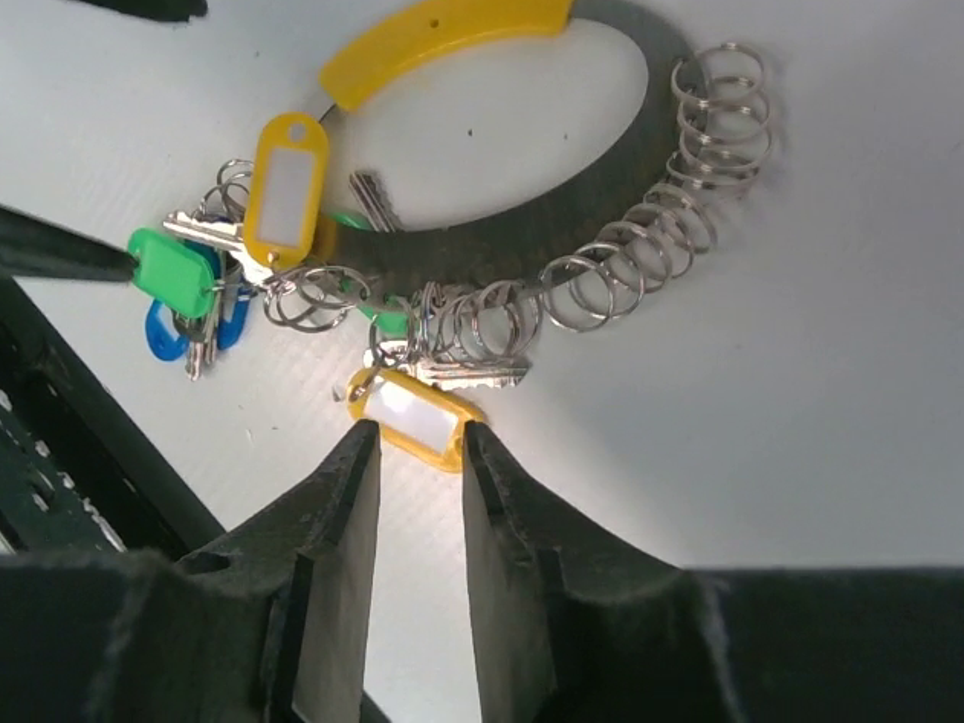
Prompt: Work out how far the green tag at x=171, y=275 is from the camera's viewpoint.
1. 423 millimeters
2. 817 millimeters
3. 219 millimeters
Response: 3. 219 millimeters

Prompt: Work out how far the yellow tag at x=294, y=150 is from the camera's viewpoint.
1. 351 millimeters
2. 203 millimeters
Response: 2. 203 millimeters

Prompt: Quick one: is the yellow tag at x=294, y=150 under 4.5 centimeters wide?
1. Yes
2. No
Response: 1. Yes

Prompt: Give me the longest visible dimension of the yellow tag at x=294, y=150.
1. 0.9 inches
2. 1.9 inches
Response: 2. 1.9 inches

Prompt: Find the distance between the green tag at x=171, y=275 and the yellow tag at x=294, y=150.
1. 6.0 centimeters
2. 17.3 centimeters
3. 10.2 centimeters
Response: 1. 6.0 centimeters

